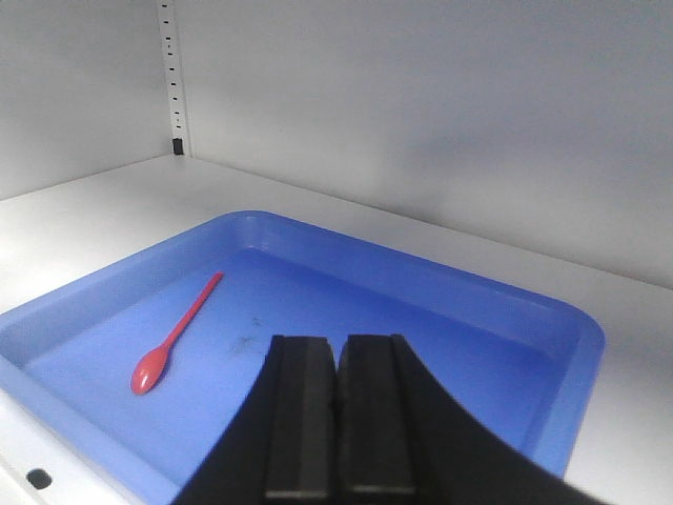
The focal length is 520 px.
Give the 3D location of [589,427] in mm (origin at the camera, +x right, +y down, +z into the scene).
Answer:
(143, 109, 296)

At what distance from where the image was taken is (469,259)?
47.9cm

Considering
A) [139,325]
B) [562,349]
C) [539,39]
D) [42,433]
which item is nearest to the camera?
[42,433]

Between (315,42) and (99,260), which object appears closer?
(99,260)

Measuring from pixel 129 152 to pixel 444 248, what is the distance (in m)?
0.446

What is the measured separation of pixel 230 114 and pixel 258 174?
0.277 feet

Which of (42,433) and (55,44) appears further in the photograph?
(55,44)

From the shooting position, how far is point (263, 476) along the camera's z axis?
0.228ft

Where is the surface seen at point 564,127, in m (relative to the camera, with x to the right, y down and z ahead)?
(0.197, -0.092, 0.450)

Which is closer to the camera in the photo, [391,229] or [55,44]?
[391,229]

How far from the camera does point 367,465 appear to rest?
2.96 inches

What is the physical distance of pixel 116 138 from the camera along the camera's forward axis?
0.676 metres

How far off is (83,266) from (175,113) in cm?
33.6

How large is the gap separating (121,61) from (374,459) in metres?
0.685

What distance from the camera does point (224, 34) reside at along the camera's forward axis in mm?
635

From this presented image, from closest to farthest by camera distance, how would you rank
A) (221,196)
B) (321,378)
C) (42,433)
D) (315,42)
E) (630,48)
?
1. (321,378)
2. (42,433)
3. (630,48)
4. (315,42)
5. (221,196)

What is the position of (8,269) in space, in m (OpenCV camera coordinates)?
(-0.278, 0.030, 0.446)

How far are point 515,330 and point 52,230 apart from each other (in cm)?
44.0

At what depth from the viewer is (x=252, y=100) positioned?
0.645 metres

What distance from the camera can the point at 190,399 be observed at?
306 mm

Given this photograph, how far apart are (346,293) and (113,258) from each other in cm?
21.7

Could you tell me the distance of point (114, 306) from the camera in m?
0.375

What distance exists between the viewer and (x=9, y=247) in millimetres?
484
